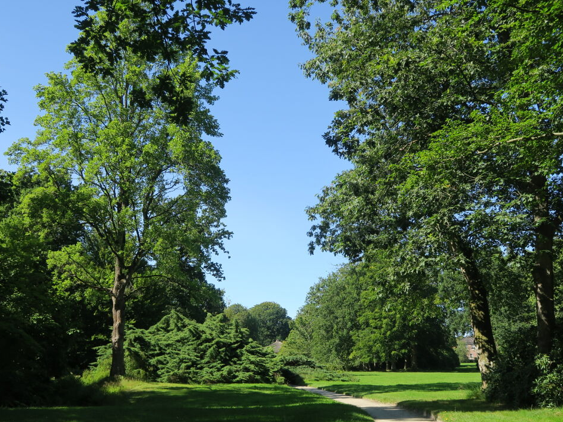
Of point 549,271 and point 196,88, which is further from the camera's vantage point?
point 196,88

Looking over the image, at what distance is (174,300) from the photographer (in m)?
46.7

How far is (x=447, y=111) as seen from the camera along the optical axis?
15497 mm

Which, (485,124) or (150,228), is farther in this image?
(150,228)

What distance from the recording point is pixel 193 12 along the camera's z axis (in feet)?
25.8

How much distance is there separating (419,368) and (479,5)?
5693 centimetres

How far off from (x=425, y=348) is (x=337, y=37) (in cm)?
5255

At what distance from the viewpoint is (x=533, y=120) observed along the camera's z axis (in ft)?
33.9

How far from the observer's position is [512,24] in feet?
33.2

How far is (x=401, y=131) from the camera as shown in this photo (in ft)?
55.1

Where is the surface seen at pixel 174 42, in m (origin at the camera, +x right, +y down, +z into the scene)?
(-1.74, -2.74, 8.01)

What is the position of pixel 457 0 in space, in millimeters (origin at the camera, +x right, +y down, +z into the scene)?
(4117, -4898, 11234)

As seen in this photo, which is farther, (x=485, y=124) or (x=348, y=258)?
(x=348, y=258)

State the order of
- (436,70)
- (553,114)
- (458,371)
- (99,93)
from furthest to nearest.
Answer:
(458,371) > (99,93) > (436,70) > (553,114)

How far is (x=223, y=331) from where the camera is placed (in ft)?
102

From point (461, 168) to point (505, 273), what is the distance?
5.19m

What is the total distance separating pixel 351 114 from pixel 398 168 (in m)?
5.05

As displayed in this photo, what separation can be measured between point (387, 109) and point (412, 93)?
1239 millimetres

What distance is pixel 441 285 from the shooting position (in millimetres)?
32228

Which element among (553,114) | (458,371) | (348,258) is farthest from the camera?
(458,371)

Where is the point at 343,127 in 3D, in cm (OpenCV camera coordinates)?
(233, -312, 1806)

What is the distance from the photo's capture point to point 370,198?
18263mm

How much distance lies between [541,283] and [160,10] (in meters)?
13.4
